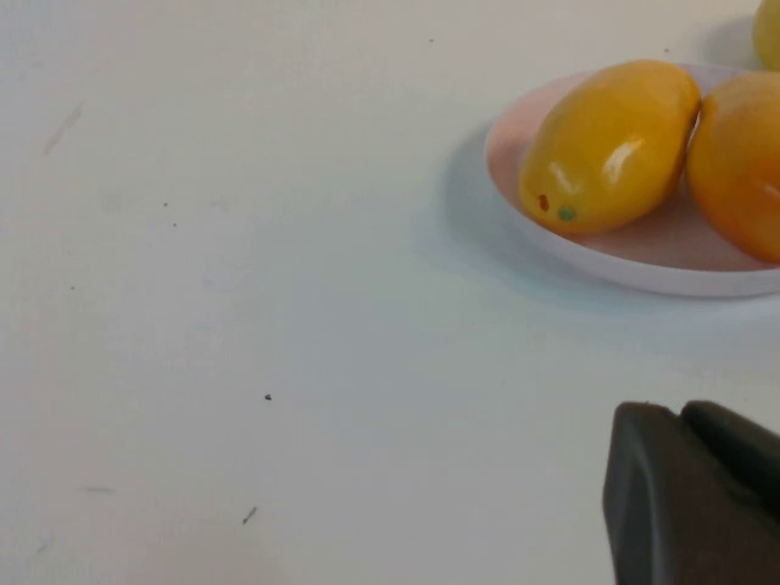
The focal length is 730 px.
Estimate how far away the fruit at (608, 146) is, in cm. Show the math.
Physical size ≈ 6.1 cm
Endpoints: (541, 125), (682, 169)
Size in pixels = √((682 − 541)² + (169 − 125)²) = 148 px
Depth = focal length × physical size / size in pixels = 730 × 6.1 / 148 = 30.1 cm
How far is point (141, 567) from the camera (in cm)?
24.3
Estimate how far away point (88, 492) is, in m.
0.268
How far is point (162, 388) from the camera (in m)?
0.302
